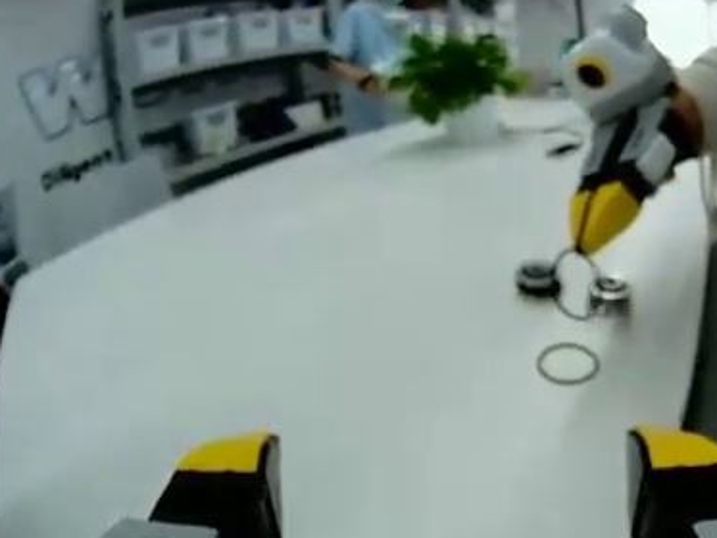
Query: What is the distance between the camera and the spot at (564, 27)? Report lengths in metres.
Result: In this image, the depth of the spot at (564, 27) is roughly 4.060 m.
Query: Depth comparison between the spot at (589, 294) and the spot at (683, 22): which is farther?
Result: Out of the spot at (589, 294) and the spot at (683, 22), the one further from the camera is the spot at (683, 22).
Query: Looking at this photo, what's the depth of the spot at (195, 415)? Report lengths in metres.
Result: The camera is separated from the spot at (195, 415) by 0.292 m.
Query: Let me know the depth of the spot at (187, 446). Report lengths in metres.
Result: Relative to the camera, the spot at (187, 446) sits at a depth of 0.263 m.
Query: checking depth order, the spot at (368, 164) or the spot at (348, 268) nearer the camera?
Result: For the spot at (368, 164) versus the spot at (348, 268), closer to the camera is the spot at (348, 268).
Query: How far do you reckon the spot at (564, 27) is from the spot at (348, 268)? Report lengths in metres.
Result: Measured point to point, the spot at (564, 27) and the spot at (348, 268) are 5.354 m apart.
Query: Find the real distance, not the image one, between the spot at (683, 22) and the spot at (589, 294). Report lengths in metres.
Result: The real-world distance between the spot at (683, 22) and the spot at (589, 294) is approximately 5.260 m.
